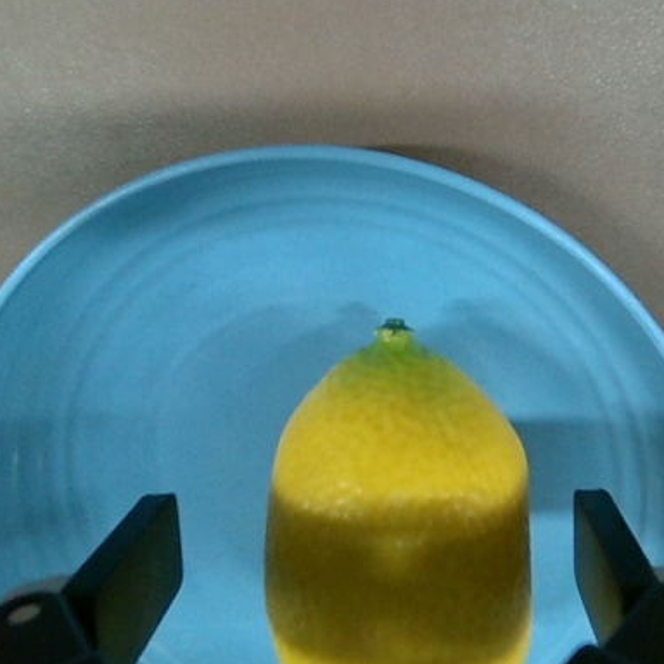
Which side of the image centre is crowded by the blue plate at (x=139, y=362), left or right?
Answer:
Left.
If something struck the blue plate at (x=139, y=362) on its right as seen in the photo, would the blue plate at (x=139, y=362) move toward the middle or the edge of the frame?
Answer:
The edge.
